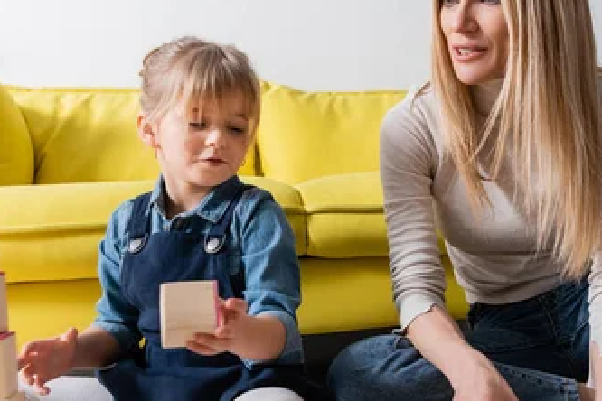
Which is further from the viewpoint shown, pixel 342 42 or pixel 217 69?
pixel 342 42

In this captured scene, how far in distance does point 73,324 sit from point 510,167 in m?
0.81

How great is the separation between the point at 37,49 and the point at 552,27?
5.66 feet

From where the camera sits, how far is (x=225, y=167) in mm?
984

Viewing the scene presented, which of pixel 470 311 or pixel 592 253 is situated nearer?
pixel 592 253

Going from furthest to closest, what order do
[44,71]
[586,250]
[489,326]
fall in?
1. [44,71]
2. [489,326]
3. [586,250]

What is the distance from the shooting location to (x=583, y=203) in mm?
873

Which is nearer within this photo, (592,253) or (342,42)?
(592,253)

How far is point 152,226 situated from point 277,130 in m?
1.04

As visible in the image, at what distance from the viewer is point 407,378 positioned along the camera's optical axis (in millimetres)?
946

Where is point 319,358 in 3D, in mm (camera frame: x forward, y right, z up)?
(1518, 36, -309)

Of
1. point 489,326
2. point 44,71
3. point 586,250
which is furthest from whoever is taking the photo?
point 44,71

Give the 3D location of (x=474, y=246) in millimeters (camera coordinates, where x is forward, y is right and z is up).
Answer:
(1039, 236, -63)

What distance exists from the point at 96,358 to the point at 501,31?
644 millimetres

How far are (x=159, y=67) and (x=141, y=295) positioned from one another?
31 cm

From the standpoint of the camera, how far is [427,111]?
1019 millimetres

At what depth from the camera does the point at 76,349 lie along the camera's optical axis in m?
0.96

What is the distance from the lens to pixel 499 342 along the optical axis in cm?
104

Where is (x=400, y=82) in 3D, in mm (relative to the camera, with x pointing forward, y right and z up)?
(2426, 313, 371)

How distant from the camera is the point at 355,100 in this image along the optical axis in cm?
215

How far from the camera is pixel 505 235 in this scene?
100cm

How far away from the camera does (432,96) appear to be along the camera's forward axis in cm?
101

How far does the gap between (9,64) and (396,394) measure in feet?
5.62
